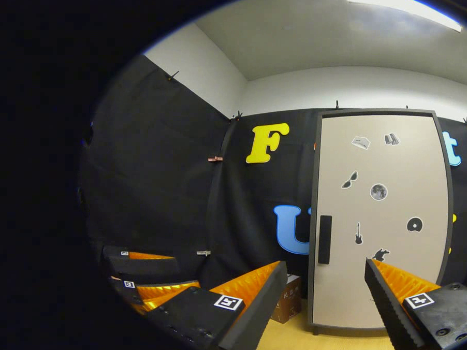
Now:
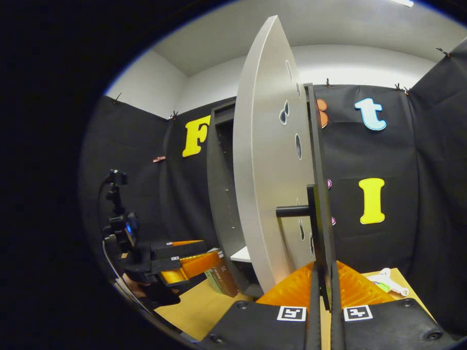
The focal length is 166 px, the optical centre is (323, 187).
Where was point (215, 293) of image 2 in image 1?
hidden
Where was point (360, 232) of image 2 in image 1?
hidden
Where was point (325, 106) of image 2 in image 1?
hidden
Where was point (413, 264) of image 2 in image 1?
hidden
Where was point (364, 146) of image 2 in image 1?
hidden
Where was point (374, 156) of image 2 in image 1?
hidden
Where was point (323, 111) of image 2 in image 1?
hidden
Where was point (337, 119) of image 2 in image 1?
hidden
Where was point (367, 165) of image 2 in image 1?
hidden
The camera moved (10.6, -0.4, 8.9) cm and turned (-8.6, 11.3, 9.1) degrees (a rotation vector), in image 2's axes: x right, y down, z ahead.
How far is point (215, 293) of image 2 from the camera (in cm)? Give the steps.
Match in image 1: hidden, so can't triangulate
Estimated depth ≈ 49.7 cm
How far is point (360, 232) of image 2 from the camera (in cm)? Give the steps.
Match in image 1: hidden, so can't triangulate
Estimated depth ≈ 97.1 cm
